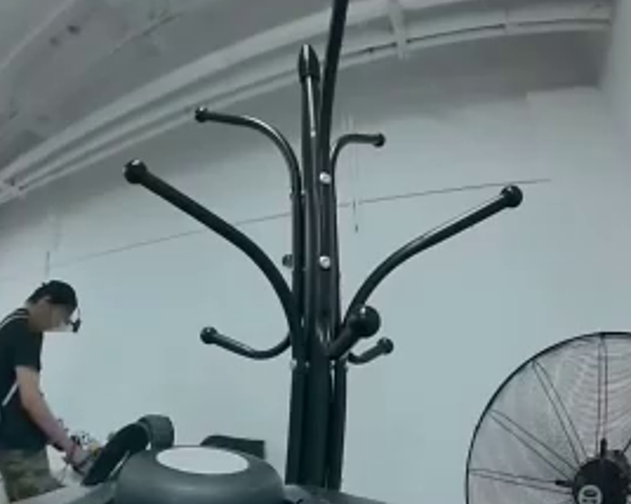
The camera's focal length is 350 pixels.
which farther the spot at 396,234 vs the spot at 194,210 - the spot at 396,234
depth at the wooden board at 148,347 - not visible
the spot at 168,241 depth from viewpoint - 2.0 metres
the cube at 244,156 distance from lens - cube not found
est. distance the spot at 50,326 to the coat stand at 328,321 - 1.4 metres
